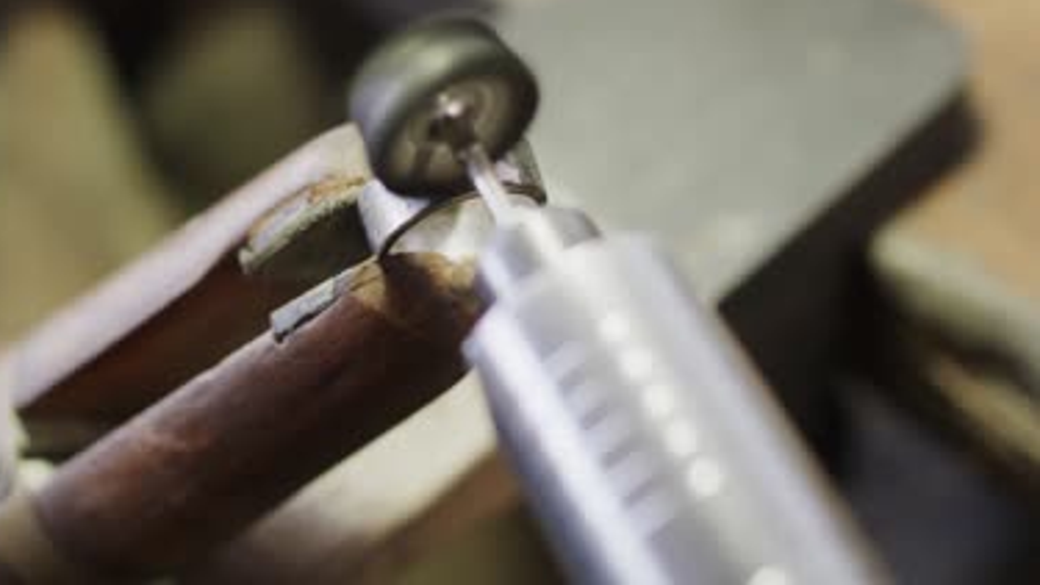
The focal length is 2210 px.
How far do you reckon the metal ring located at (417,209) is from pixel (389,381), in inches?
1.1 inches.
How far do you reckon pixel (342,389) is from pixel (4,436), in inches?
2.3 inches.
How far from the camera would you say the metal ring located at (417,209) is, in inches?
9.4 inches.
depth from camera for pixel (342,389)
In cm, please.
25.9 centimetres.
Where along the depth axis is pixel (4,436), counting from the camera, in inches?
11.6 inches.
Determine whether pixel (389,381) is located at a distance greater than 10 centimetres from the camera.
Yes.
